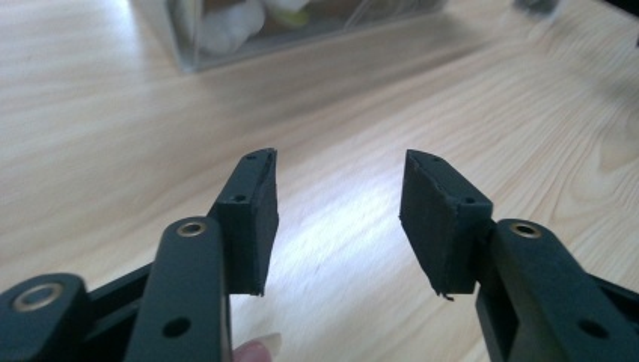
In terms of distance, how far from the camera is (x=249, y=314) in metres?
0.134

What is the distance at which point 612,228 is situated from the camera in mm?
188

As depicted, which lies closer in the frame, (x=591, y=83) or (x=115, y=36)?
(x=115, y=36)

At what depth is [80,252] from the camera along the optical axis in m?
0.139

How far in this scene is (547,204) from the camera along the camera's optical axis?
0.629 feet

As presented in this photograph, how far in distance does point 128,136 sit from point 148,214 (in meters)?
0.053

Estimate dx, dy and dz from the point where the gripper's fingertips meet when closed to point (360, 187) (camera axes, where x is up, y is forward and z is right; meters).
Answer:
(-0.002, 0.068, 0.013)

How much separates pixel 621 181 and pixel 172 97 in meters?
0.292

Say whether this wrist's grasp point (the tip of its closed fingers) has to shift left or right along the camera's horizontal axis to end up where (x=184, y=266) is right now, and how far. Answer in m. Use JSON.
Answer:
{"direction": "left", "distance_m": 0.036}

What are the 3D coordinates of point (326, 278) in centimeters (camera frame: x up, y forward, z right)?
(-4.4, 14.7, 0.3)

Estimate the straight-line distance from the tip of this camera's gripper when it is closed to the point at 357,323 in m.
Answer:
0.064

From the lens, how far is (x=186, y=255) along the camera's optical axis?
0.215ft

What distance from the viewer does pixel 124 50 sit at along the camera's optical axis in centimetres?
21.8

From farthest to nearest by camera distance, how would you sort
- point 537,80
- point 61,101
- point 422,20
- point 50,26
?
1. point 422,20
2. point 537,80
3. point 50,26
4. point 61,101

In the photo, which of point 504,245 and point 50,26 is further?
point 50,26

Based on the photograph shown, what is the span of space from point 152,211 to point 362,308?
10.6 centimetres

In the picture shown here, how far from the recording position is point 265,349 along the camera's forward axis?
0.127 m

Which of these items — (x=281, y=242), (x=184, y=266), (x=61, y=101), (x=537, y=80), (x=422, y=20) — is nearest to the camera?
(x=184, y=266)

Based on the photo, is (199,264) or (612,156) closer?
(199,264)

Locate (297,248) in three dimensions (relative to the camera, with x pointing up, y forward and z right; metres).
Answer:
(-0.031, 0.154, -0.010)

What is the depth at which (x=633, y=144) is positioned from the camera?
238 mm

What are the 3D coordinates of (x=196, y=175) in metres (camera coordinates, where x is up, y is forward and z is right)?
(0.003, 0.169, -0.064)

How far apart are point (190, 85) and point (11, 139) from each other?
9.5cm

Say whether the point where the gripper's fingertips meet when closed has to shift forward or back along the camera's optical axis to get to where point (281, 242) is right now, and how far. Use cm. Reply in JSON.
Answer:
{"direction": "forward", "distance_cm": 4.3}

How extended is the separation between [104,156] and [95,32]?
115 mm

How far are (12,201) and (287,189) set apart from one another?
0.410ft

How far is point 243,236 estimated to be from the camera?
79 mm
